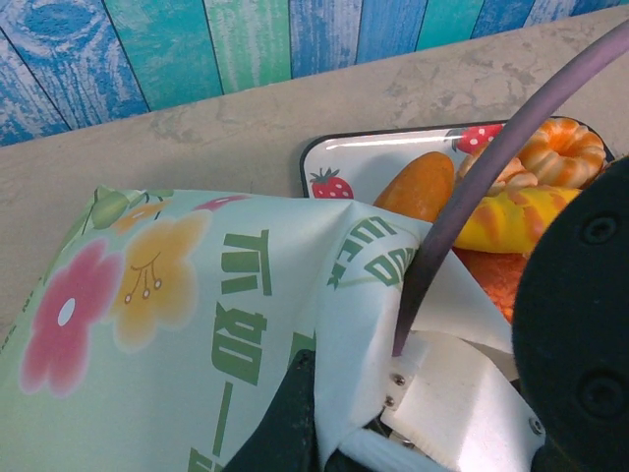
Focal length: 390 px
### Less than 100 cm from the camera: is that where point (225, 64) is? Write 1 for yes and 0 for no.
1

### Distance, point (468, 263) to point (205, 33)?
Approximately 37.3 cm

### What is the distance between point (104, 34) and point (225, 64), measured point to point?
Approximately 13.2 cm

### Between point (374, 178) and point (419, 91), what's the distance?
Approximately 16.0 cm

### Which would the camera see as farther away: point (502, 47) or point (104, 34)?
Point (502, 47)

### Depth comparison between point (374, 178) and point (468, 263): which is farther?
Point (374, 178)

